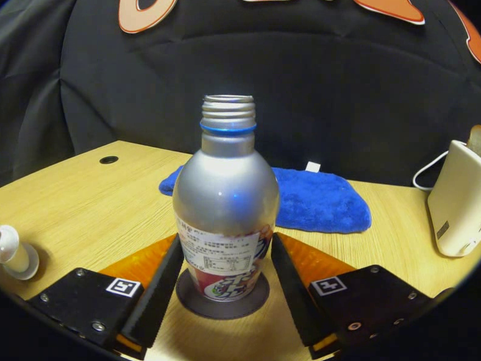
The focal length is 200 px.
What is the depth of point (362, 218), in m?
0.194
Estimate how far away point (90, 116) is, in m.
0.583
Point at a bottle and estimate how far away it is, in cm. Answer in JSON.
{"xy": [225, 193], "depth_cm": 8.1}
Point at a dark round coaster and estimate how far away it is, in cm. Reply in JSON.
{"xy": [260, 294], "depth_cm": 13.1}
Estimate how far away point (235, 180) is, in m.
0.083
